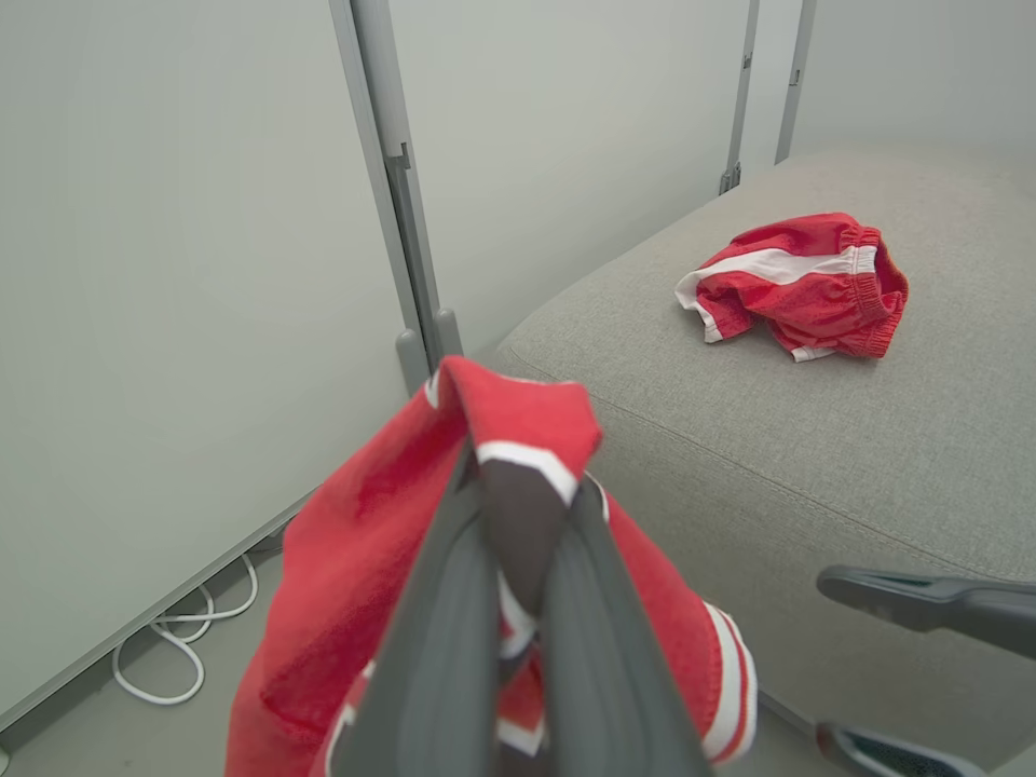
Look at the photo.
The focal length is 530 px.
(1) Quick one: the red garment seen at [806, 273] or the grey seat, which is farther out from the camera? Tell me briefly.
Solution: The more distant is the red garment.
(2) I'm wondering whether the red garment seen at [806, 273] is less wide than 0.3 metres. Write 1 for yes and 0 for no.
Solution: 1
